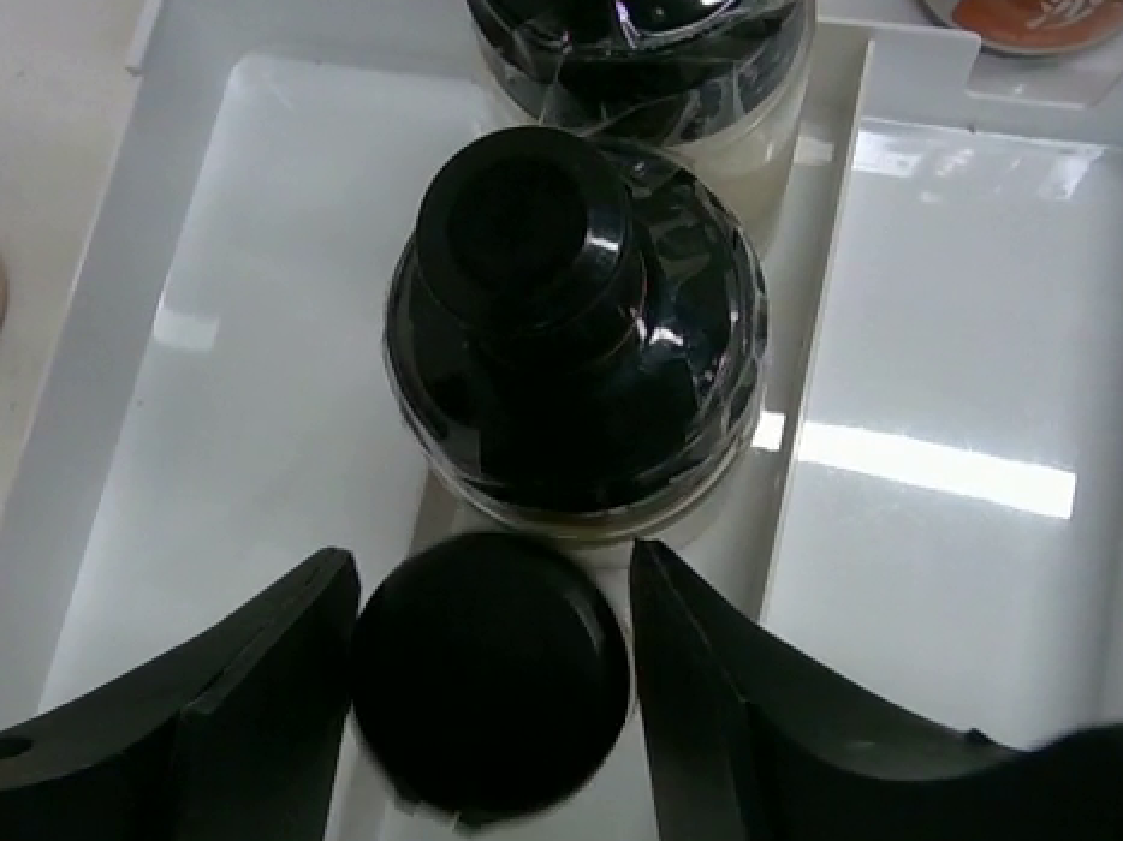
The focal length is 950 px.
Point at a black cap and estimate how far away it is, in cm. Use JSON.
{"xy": [489, 664], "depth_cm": 12.9}
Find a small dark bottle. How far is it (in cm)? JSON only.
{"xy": [575, 313], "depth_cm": 10.8}
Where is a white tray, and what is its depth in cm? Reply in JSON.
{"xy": [217, 436], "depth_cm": 26.5}
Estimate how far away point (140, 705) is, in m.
0.09
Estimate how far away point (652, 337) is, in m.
0.13
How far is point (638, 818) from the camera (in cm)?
22.6
